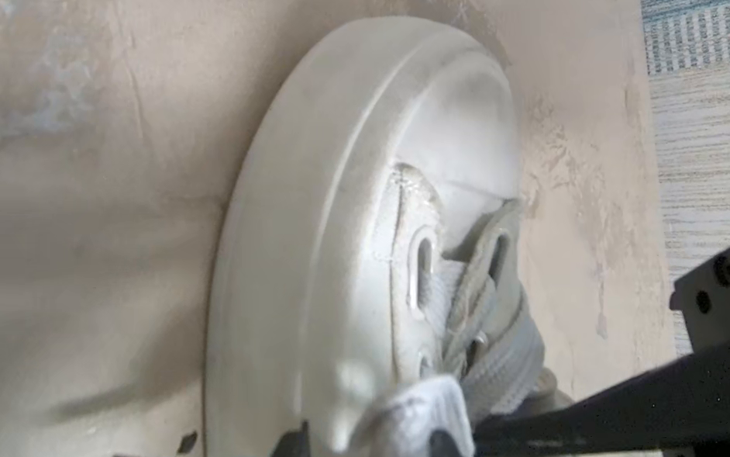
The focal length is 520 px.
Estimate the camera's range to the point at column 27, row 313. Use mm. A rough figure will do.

105 mm

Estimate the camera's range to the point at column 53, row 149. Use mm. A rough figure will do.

107 mm

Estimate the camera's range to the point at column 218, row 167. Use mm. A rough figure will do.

139 mm

